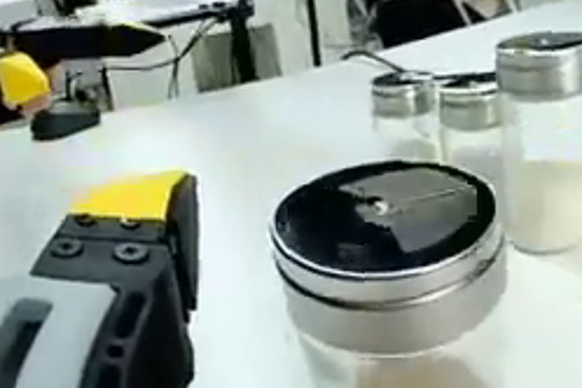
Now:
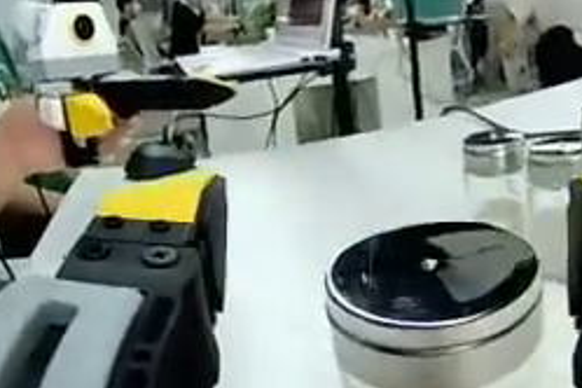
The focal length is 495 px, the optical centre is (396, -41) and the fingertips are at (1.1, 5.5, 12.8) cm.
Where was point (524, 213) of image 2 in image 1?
[438, 154]
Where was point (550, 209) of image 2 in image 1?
[463, 150]
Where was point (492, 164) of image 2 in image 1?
[402, 105]
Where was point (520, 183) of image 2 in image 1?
[430, 124]
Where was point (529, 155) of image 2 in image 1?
[440, 96]
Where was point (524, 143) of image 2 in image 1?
[434, 85]
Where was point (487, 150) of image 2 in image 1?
[396, 91]
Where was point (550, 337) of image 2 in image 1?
[513, 288]
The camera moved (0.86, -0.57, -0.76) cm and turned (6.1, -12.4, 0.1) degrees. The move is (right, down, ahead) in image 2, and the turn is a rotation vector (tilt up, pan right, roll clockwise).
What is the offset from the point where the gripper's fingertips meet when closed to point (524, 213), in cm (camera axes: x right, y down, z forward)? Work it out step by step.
Same point in image 1: (438, 154)
Lens distortion: too large to triangulate
Depth ≈ 30.0 cm
Right of the camera ≈ 8.8 cm
Down from the camera ≈ 17.5 cm
Offset = (right, down, depth) - fingertips = (8.8, 17.5, 30.0) - (1.1, 5.5, 12.8) = (7.7, 12.0, 17.2) cm
Would the fingertips close on that exact spot? no
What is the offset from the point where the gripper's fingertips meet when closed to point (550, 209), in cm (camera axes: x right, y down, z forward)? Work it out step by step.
Same point in image 1: (463, 150)
Lens distortion: too large to triangulate
Depth ≈ 26.9 cm
Right of the camera ≈ 9.6 cm
Down from the camera ≈ 15.5 cm
Offset = (right, down, depth) - fingertips = (9.6, 15.5, 26.9) - (1.1, 5.5, 12.8) = (8.5, 10.0, 14.1) cm
Would the fingertips close on that exact spot? no
